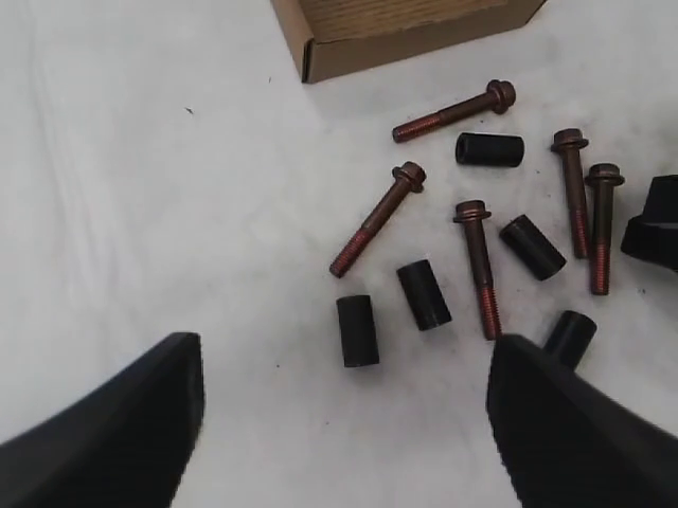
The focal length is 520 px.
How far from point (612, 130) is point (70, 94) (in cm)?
30.8

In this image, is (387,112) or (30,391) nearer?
(30,391)

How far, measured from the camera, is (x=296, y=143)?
0.944 feet

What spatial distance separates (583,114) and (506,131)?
5.1 cm

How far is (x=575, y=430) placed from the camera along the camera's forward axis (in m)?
0.081

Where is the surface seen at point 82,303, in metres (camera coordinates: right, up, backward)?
(-0.124, -0.035, -0.253)

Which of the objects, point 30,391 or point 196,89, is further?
point 196,89

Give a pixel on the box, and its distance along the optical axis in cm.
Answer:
(403, 36), 27.9 cm

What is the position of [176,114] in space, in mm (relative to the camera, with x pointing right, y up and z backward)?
(-88, 63, -282)

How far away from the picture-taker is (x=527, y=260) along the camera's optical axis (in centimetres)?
28.0

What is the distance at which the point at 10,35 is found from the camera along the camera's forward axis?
0.280 metres

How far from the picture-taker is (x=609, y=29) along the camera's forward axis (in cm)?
33.6

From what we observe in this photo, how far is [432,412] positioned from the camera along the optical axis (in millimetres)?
263

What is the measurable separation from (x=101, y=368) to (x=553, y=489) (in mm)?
218

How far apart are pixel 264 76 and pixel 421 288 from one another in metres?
0.146

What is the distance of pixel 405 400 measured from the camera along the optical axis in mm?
263

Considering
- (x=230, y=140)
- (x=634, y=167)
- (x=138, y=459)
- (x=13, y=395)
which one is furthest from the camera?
(x=634, y=167)

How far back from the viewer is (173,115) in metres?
0.281
